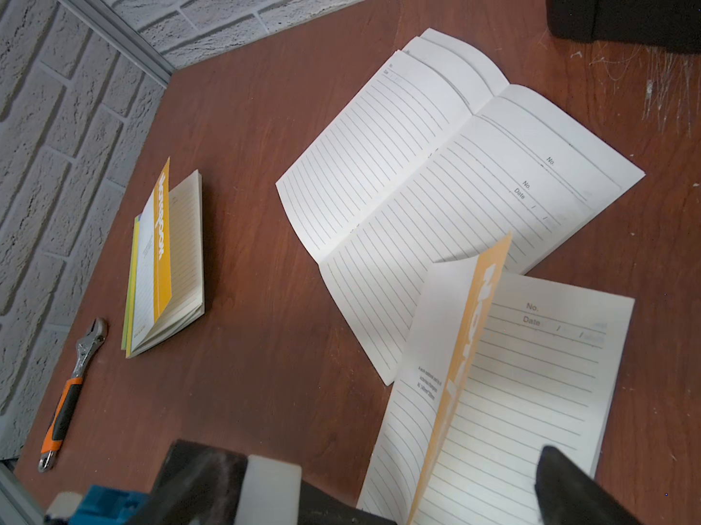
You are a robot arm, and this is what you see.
Input: Is the yellow-and-white notebook near (505, 379) less than 40 cm from the gripper's fingertips? (Y/N)
Output: Y
